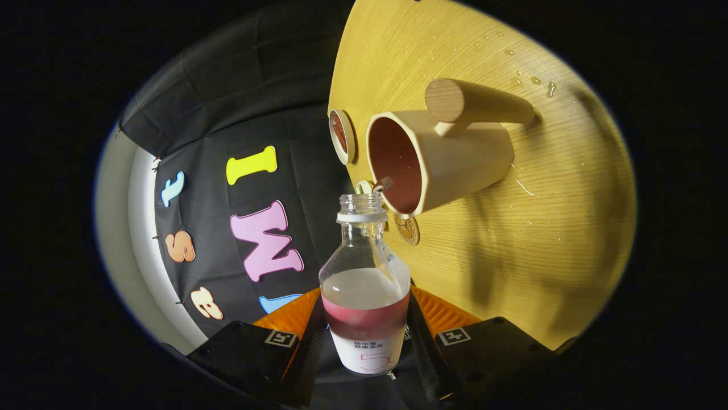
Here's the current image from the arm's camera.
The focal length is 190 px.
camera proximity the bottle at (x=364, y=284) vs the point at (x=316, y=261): bottle at (x=364, y=284)
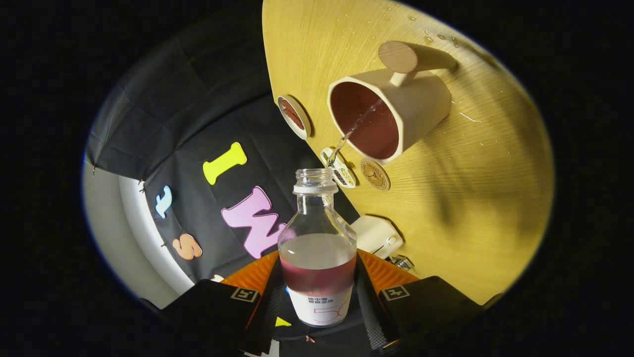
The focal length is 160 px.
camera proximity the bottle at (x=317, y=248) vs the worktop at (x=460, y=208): bottle
